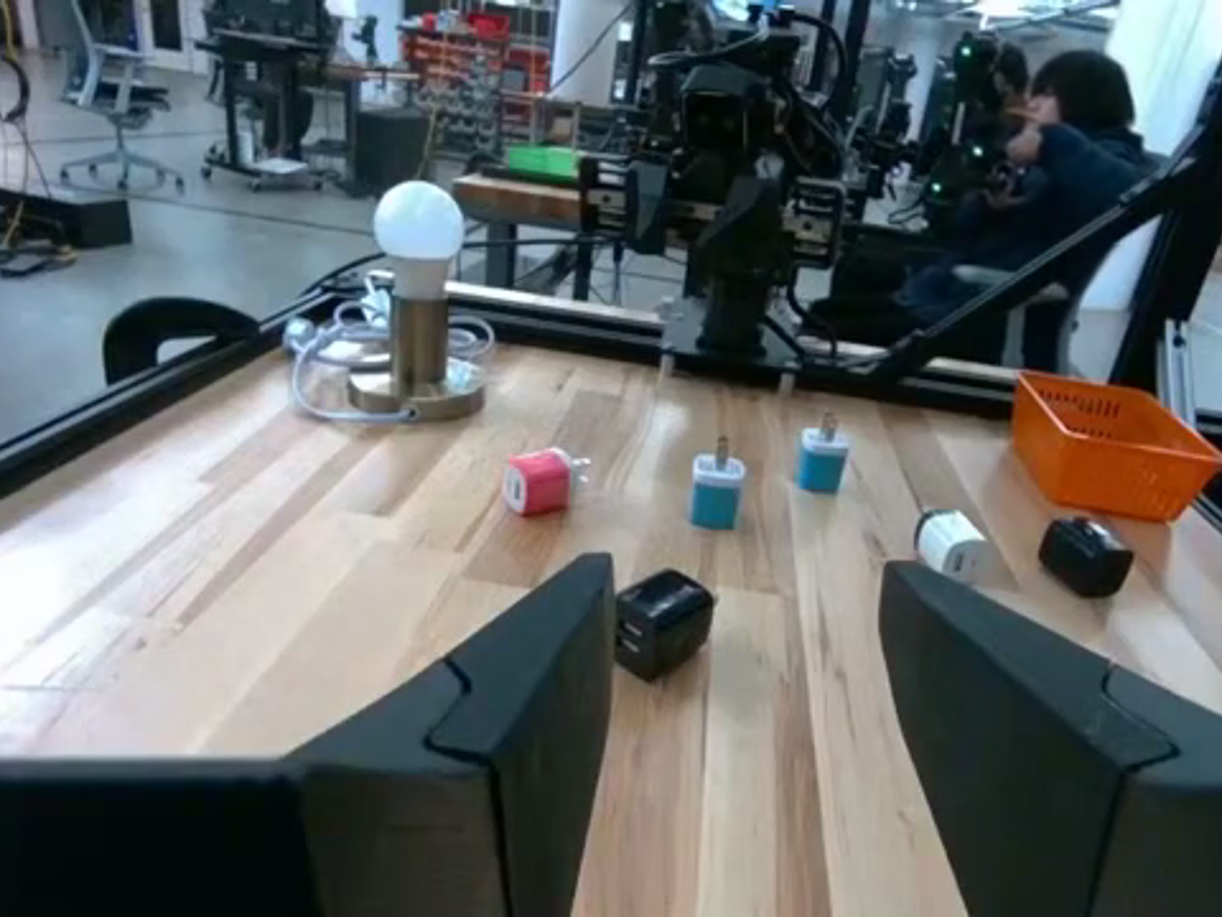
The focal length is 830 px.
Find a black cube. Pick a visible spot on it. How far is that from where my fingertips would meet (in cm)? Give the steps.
Where the fingertips would meet: at (754, 610), depth ≈ 11.0 cm
Black cube: at (660, 625), depth ≈ 36.9 cm
Ahead = object depth - fingertip depth = 36.9 - 11.0 = 25.9 cm
Right of the fingertips ≈ -1.8 cm
Down from the fingertips ≈ 5.2 cm
Distance = √(ahead² + right² + down²) = √(25.9² + (-1.8)² + 5.2²) = 26.5 cm
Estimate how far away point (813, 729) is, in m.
0.36
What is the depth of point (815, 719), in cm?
37.2
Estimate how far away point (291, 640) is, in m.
0.37
